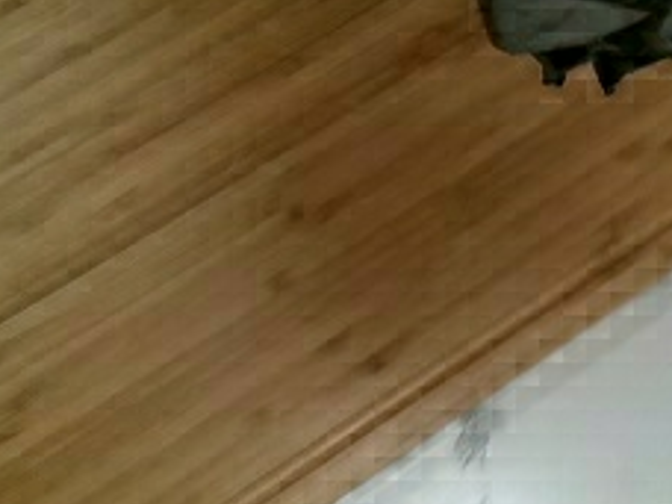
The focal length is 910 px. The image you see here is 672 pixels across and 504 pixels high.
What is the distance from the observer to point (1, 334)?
392 millimetres

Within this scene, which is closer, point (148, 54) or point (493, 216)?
point (493, 216)

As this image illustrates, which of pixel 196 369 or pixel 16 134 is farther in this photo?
pixel 16 134

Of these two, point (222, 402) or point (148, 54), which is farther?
point (148, 54)

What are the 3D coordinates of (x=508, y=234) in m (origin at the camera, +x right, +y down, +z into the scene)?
(0.073, -0.007, 0.382)

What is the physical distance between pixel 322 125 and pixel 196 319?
100 mm

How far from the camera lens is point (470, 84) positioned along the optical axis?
39.9cm

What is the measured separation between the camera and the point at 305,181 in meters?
0.396

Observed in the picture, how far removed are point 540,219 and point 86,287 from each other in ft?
0.634

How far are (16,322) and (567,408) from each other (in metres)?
0.231

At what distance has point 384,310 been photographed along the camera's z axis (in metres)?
0.379

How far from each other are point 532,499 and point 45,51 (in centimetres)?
28.8

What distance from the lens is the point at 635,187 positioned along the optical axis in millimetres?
381

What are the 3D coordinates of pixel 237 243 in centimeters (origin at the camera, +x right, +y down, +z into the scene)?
(-4.2, -0.4, 39.2)

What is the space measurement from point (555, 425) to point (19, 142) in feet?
0.856

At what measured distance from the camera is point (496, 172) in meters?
0.388

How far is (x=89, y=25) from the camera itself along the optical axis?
1.387 ft

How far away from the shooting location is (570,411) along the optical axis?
14.62 inches

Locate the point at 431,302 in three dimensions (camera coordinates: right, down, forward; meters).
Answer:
(0.040, 0.021, 0.378)

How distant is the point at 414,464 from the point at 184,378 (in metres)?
0.100

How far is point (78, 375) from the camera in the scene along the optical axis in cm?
38.5
